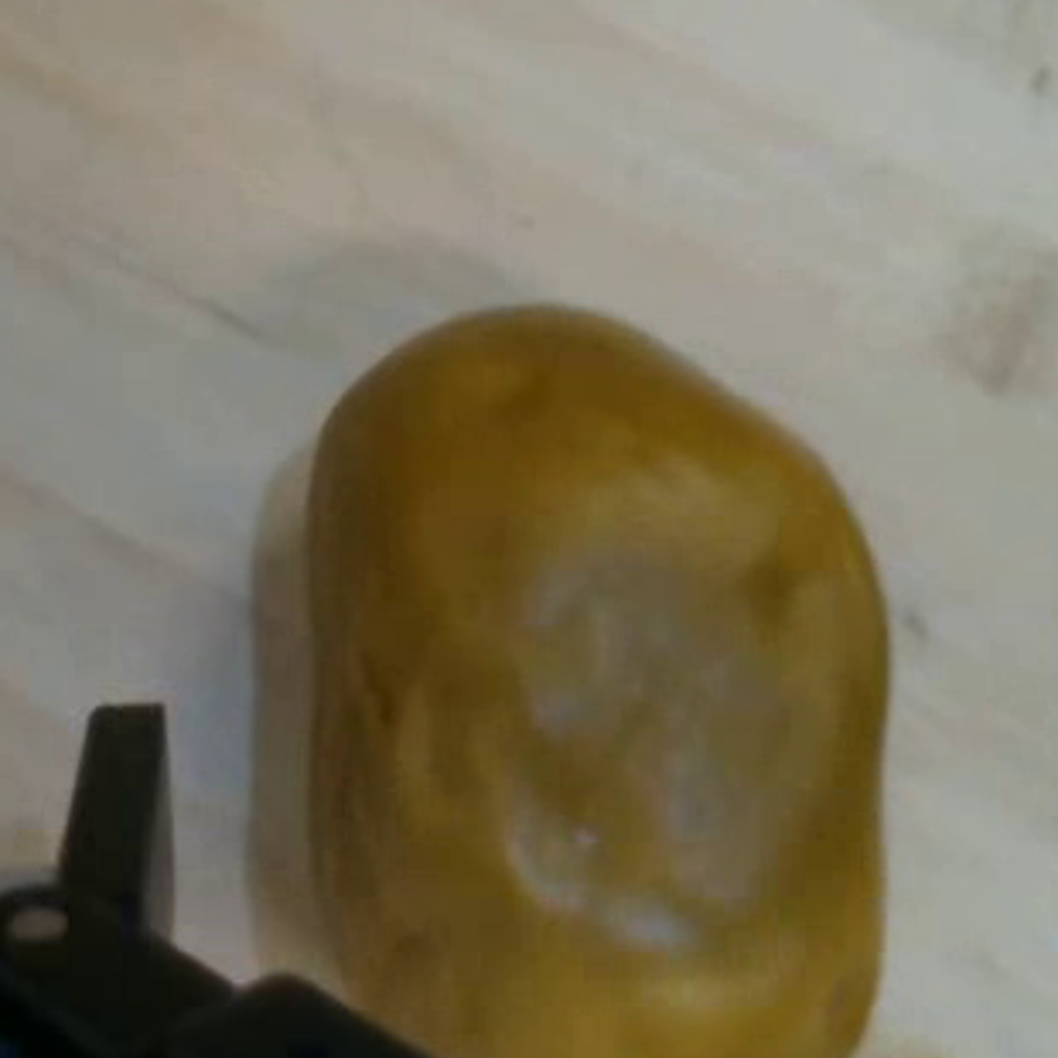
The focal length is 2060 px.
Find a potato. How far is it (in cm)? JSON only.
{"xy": [598, 694], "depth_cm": 20.2}
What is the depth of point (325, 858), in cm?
22.1
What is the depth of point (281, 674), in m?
0.252
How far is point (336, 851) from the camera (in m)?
0.217
